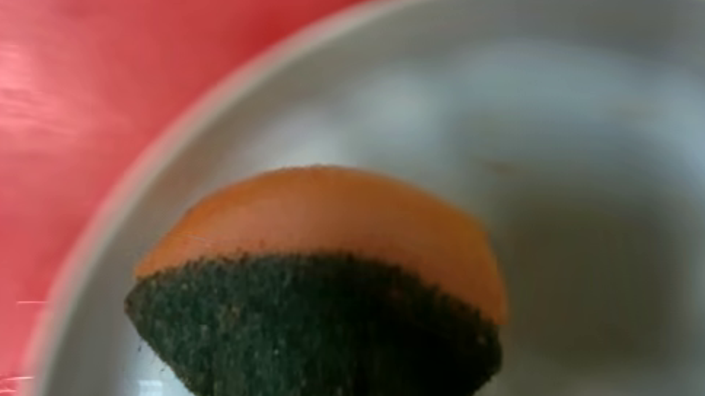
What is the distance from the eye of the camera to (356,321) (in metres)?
0.065

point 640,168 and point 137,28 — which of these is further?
point 640,168

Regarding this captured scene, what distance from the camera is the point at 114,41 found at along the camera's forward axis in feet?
0.277

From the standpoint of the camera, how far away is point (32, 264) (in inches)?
3.39

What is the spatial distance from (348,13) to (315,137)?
0.080 feet

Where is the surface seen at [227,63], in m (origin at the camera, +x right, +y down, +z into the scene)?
(-0.024, -0.026, 0.089)

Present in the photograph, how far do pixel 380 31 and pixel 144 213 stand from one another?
0.058 metres

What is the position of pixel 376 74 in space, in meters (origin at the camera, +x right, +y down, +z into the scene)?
(0.004, -0.024, 0.095)

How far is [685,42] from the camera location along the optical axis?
0.102 meters

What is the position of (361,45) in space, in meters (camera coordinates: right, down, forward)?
(0.002, -0.029, 0.093)

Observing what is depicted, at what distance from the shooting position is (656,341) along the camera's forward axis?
0.112 meters

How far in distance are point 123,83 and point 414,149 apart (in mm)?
58

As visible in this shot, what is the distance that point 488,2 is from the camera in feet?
0.310

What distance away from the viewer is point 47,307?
87mm

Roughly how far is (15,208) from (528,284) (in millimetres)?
105

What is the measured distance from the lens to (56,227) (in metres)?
0.086

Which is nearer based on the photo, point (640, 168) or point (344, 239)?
point (344, 239)

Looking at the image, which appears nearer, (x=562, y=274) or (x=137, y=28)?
(x=137, y=28)

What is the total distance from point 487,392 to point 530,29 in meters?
0.077

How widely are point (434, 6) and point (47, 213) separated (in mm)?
85

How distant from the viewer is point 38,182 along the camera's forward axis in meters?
0.085
